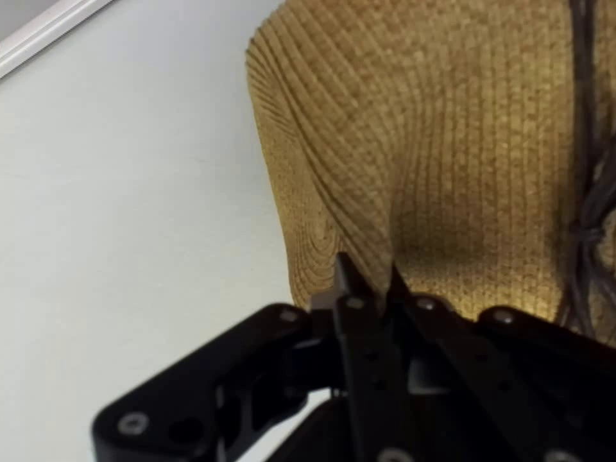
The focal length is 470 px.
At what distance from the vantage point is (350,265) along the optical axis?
0.511ft

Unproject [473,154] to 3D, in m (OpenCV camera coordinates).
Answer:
(0.059, -0.027, 0.175)

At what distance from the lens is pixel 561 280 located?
186 mm

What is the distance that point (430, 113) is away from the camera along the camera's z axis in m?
0.171

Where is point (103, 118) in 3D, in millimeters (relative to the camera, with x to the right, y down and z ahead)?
(-240, -132, 538)

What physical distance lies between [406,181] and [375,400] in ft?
0.351

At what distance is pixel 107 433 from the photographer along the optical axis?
0.078 metres

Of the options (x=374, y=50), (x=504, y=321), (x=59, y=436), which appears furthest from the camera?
(x=59, y=436)

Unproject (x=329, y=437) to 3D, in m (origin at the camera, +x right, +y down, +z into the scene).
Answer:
(0.004, 0.037, 0.084)

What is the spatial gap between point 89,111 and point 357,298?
0.517m

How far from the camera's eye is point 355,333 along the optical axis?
0.108m

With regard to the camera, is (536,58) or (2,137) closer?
(536,58)

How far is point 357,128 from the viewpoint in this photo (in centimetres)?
16.0

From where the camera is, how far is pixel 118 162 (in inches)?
20.83

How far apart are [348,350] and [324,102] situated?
0.091m

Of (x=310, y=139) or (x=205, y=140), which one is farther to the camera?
(x=205, y=140)

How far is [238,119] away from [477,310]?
39.3cm

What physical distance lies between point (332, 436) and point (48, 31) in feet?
2.050

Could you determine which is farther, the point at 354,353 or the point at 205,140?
the point at 205,140

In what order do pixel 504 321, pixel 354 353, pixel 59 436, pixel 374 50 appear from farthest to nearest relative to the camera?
pixel 59 436 > pixel 374 50 > pixel 504 321 > pixel 354 353

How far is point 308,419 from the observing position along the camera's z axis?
89 millimetres

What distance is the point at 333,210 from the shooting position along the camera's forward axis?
164 mm
